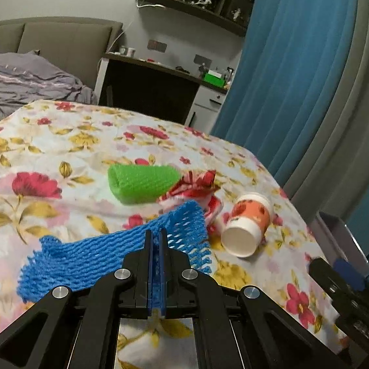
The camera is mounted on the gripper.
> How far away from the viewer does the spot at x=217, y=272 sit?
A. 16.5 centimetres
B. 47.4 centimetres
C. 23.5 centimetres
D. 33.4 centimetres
C
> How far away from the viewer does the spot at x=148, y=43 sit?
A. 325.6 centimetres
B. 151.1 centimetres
B
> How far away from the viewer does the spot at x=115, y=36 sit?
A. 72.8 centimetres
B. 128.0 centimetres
B
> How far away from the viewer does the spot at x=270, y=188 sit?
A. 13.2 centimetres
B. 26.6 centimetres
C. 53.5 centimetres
C
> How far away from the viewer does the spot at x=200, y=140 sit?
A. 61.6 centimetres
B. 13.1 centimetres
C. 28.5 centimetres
A
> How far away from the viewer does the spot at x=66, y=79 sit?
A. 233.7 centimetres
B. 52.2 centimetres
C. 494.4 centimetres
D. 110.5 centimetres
D
